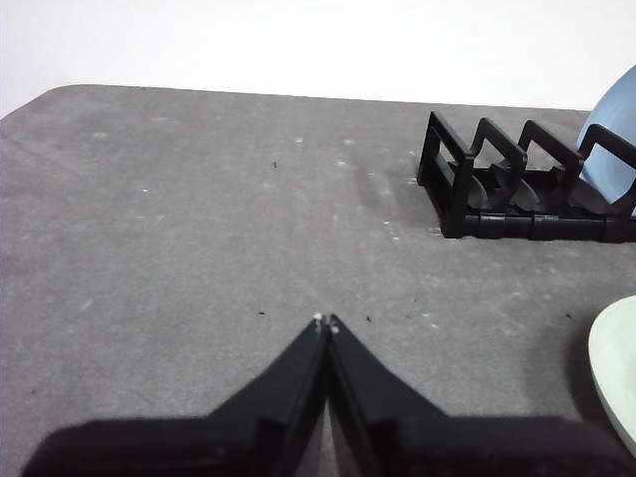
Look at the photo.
deeper of the surface at (x=571, y=82) and the surface at (x=337, y=343): The surface at (x=571, y=82).
depth at the surface at (x=439, y=192): 45.3 cm.
closest to lens, the surface at (x=150, y=74) or the surface at (x=604, y=414): The surface at (x=604, y=414).
